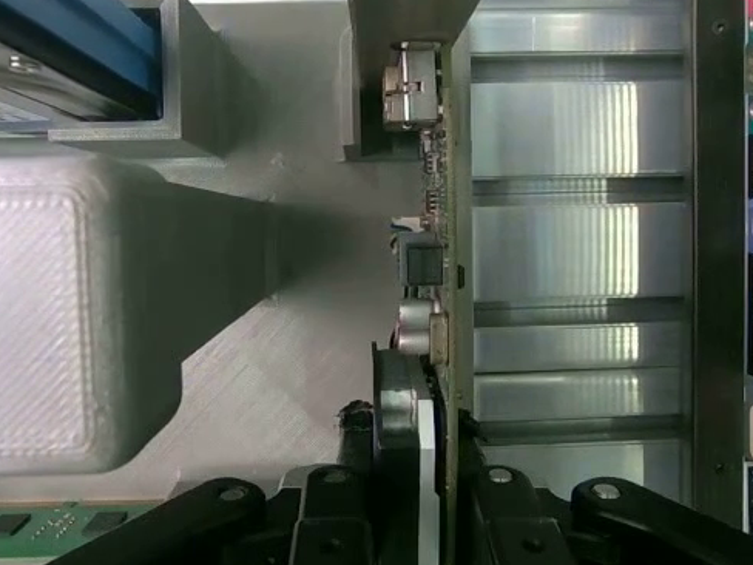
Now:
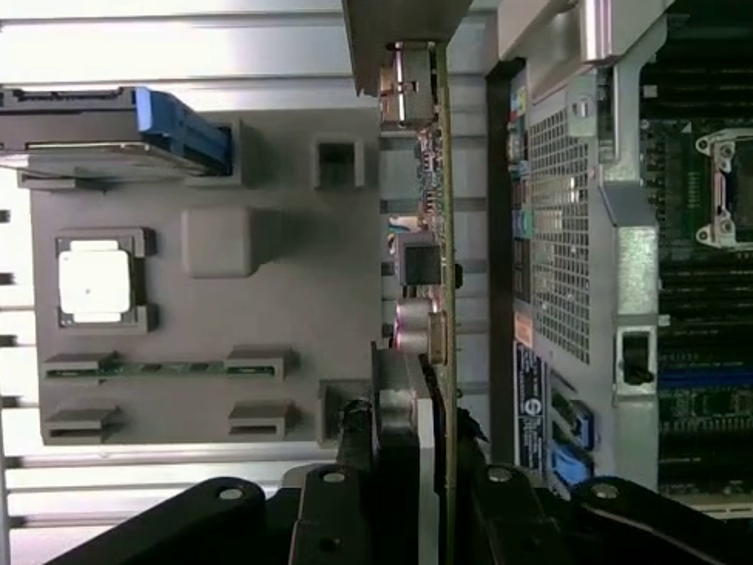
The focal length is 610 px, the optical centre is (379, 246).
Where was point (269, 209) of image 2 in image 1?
[248, 198]
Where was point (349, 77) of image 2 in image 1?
out of view
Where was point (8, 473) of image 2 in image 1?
out of view
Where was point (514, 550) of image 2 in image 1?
on the gripper
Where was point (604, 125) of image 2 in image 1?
out of view
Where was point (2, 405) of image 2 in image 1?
out of view
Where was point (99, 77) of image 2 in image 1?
out of view
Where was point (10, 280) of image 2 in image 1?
out of view
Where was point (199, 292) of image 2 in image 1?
hidden
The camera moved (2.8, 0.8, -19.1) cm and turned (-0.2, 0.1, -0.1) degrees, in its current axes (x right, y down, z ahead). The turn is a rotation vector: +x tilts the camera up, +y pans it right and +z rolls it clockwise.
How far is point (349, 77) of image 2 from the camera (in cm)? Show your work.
In image 1: out of view, so can't triangulate
Estimated depth ~ 38.5 cm
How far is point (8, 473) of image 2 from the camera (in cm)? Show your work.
In image 1: out of view, so can't triangulate
Estimated depth ~ 39.3 cm
